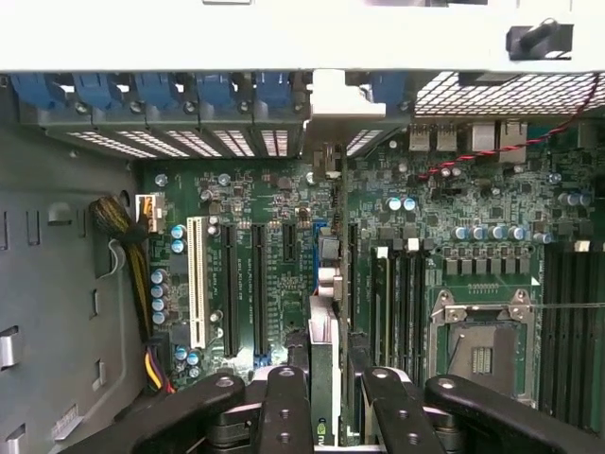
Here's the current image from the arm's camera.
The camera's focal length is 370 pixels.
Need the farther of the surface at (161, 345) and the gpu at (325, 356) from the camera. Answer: the surface at (161, 345)
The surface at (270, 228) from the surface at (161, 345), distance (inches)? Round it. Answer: 4 in
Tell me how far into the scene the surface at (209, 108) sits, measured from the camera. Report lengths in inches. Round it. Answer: 5 in
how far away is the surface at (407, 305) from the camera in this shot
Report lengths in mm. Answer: 257 mm
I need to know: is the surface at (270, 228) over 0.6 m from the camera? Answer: no
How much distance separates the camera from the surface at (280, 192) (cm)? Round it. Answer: 25 cm
